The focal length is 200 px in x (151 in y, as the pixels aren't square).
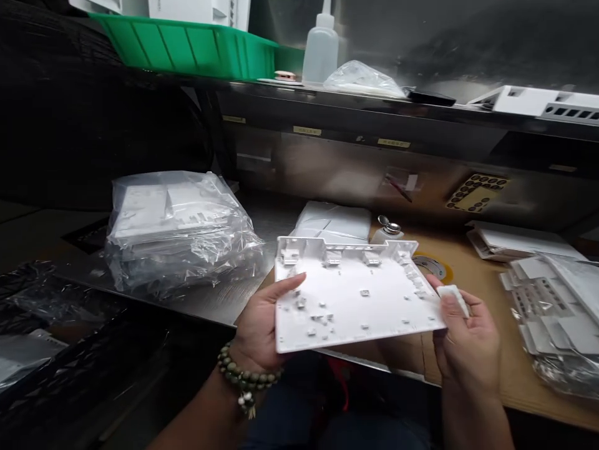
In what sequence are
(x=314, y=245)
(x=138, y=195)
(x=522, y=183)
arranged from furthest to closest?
(x=522, y=183) → (x=138, y=195) → (x=314, y=245)

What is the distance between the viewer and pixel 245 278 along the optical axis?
0.430 metres

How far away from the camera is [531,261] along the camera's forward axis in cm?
36.2

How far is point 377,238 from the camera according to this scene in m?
0.476

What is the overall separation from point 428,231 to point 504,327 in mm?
374

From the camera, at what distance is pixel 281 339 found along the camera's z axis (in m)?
0.188

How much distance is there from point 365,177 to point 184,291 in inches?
24.78

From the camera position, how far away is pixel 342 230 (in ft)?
1.803

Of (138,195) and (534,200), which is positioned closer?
(138,195)

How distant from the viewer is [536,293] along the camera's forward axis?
33.3 cm

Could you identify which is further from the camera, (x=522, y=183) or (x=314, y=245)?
(x=522, y=183)

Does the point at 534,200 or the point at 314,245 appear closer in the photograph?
the point at 314,245

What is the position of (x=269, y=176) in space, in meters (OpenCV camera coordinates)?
(-0.111, -0.248, 0.781)

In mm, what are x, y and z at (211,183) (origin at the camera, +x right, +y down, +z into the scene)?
(-171, -108, 414)

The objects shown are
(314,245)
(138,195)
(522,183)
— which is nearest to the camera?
(314,245)

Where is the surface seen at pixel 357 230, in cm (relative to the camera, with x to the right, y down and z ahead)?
(17.0, 2.1, 55.1)

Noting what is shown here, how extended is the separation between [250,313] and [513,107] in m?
0.497

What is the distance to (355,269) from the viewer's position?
0.908 feet

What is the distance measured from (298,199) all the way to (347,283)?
560 millimetres

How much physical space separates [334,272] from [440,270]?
0.320 m

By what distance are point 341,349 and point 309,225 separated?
1.232 ft

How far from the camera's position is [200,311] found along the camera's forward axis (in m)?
0.395

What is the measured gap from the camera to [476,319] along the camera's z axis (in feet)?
0.701
